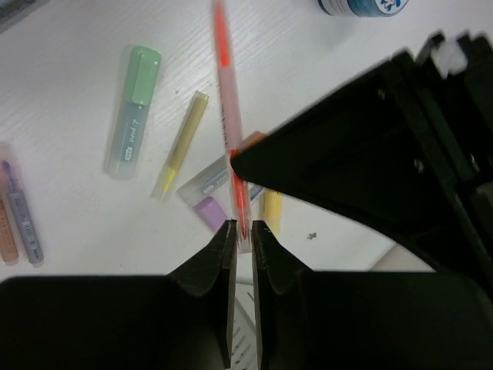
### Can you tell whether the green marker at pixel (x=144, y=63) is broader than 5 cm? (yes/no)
no

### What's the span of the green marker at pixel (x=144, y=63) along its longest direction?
12.0 cm end to end.

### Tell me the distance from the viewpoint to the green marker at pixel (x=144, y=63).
That's 24.6 cm.

